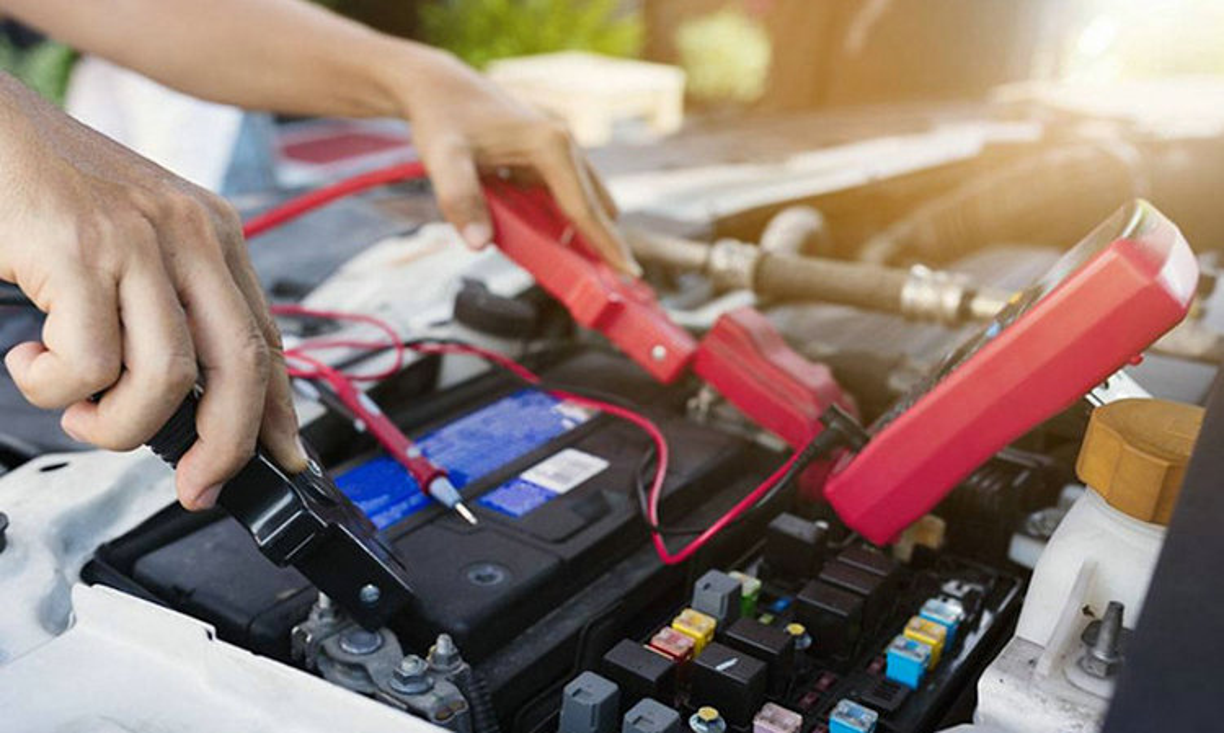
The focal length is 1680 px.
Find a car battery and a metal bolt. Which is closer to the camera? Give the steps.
Car battery: pixel (501, 479), depth ≈ 62.8 cm
Metal bolt: pixel (1104, 644), depth ≈ 48.4 cm
Depths: 48.4 < 62.8
Closer to the camera: metal bolt
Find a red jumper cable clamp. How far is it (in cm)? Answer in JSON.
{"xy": [650, 327], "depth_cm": 68.5}
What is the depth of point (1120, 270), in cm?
50.8
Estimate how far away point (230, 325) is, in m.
0.477
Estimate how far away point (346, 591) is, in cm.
52.0
